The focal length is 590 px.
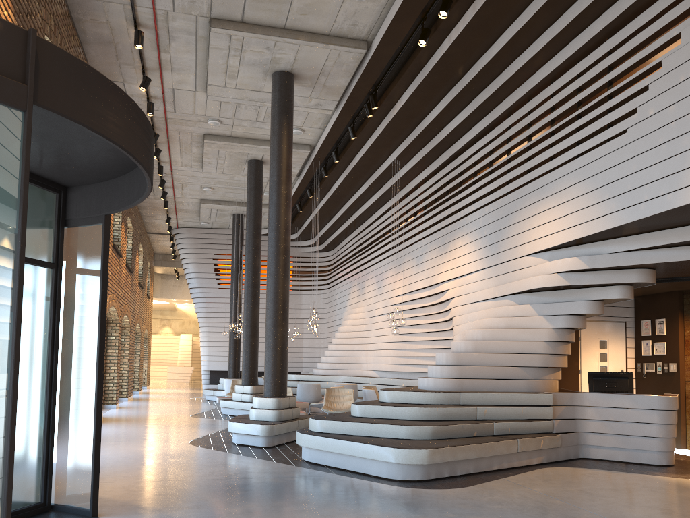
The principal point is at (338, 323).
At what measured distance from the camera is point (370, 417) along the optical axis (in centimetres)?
774

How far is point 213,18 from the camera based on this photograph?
848cm

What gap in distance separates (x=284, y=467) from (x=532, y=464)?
317cm

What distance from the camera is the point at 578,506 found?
542 centimetres

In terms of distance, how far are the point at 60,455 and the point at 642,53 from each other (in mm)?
7166

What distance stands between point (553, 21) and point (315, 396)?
362 inches

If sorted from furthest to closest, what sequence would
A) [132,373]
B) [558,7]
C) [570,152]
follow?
[132,373] → [570,152] → [558,7]

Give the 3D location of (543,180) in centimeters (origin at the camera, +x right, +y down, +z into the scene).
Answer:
(287, -200, 830)

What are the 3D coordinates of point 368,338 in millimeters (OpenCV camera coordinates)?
(826, 408, 16286)

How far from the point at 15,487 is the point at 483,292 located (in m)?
7.39

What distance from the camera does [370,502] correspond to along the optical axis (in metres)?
5.44

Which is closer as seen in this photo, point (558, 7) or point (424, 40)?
point (558, 7)

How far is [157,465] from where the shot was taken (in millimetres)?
7156

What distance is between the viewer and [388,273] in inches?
585

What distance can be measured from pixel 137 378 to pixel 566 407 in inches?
675

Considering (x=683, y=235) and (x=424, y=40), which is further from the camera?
(x=424, y=40)

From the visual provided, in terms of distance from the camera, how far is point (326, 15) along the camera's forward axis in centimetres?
836

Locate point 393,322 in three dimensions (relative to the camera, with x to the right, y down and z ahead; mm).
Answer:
(1148, -26, 12235)

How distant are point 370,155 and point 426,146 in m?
1.58

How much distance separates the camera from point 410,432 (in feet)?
22.9

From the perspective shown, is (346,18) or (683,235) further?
(346,18)

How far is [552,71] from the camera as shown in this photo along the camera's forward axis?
8.01 meters

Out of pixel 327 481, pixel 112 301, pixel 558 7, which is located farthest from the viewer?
pixel 112 301
